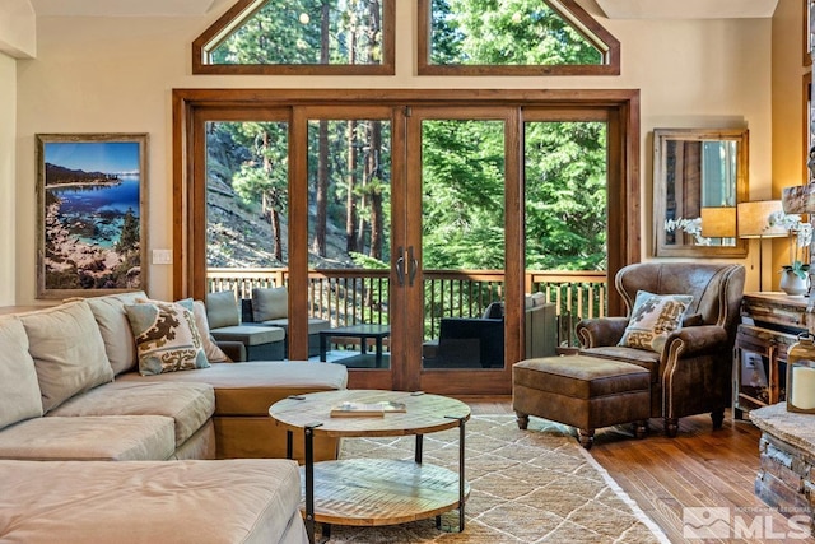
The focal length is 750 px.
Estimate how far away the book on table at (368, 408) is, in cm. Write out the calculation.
Opposite edges: (330, 410), (406, 409)
Physical size ≈ 30.2 cm
Apparent size = √((406 − 330)² + (410 − 409)²) = 76 px
Depth = focal length × physical size / apparent size = 750 × 30.2 / 76 = 298.0 cm
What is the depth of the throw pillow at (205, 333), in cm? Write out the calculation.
Opposite edges: (193, 301), (223, 362)
Physical size ≈ 40.8 cm
Apparent size = √((223 − 193)² + (362 − 301)²) = 68 px
Depth = focal length × physical size / apparent size = 750 × 40.8 / 68 = 450.0 cm
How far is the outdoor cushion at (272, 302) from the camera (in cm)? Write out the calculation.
Opposite edges: (252, 303), (288, 303)
Physical size ≈ 27.6 cm
Apparent size = 288 − 252 = 36 px
Depth = focal length × physical size / apparent size = 750 × 27.6 / 36 = 575.0 cm
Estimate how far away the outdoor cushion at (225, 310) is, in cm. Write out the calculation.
Opposite edges: (220, 291), (225, 327)
Physical size ≈ 27.4 cm
Apparent size = √((225 − 220)² + (327 − 291)²) = 36 px
Depth = focal length × physical size / apparent size = 750 × 27.4 / 36 = 570.8 cm
